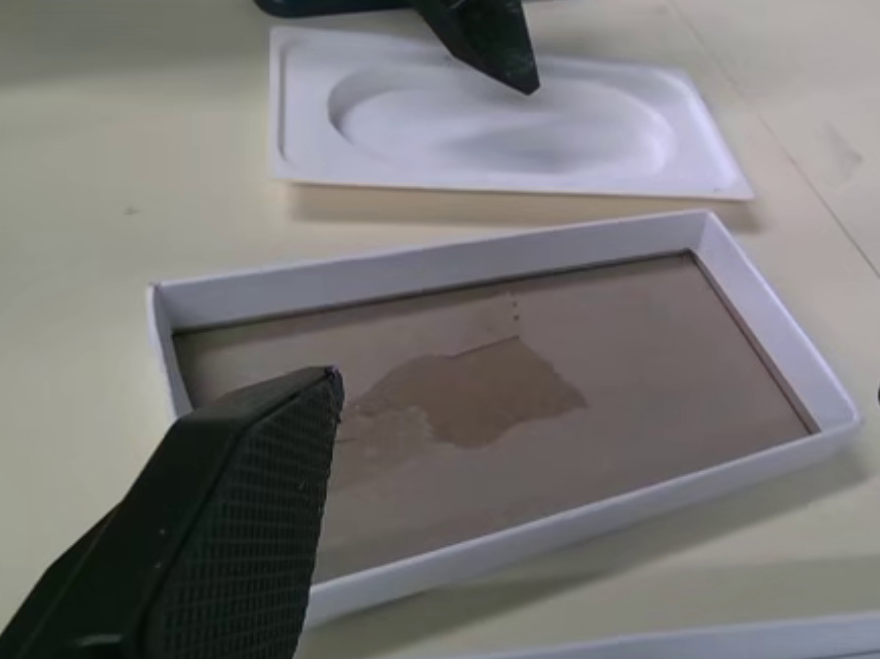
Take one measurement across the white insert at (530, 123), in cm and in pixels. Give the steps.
True size ~ 18.0 cm
Edges: (272, 102), (723, 140)
Size in pixels = sqrt((723 - 272)**2 + (140 - 102)**2) = 453 px
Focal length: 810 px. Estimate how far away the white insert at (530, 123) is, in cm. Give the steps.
Depth = focal length * true size / size in pixels = 810 * 18.0 / 453 = 32.2 cm
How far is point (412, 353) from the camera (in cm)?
22.9
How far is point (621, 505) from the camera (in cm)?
19.8
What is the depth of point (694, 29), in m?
0.41
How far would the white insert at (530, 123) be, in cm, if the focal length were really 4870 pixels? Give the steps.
Depth = focal length * true size / size in pixels = 4870 * 18.0 / 453 = 193.5 cm
